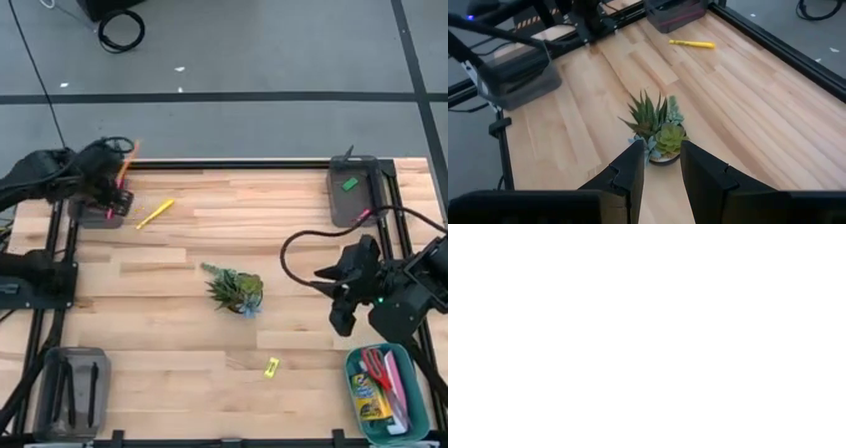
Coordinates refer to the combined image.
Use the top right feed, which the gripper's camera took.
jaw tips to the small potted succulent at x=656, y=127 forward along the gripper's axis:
25 cm
